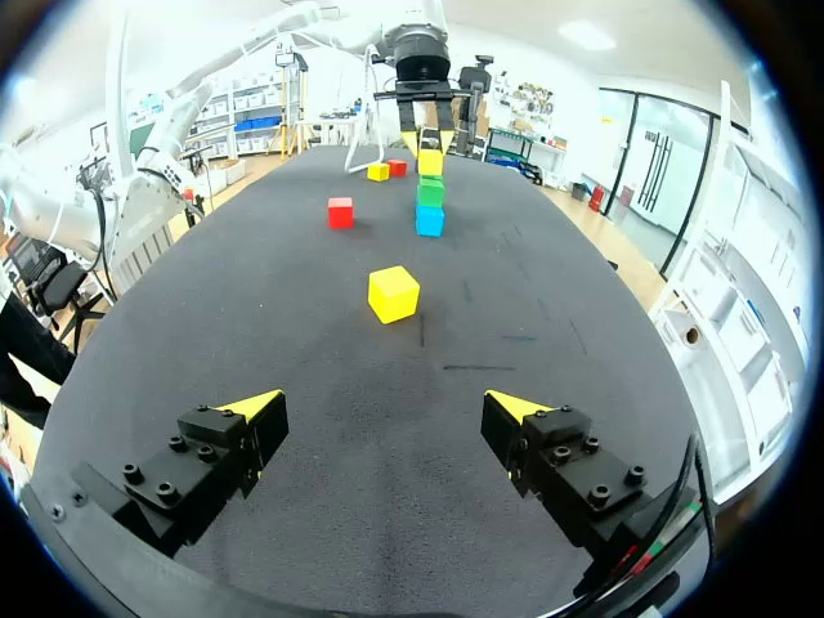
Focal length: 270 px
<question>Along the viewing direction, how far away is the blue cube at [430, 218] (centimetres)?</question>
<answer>Its depth is about 32.1cm.</answer>
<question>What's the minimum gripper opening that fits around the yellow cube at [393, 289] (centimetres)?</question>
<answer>Looks like 4.4cm.</answer>
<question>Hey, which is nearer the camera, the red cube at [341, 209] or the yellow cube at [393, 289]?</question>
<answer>The yellow cube is in front.</answer>
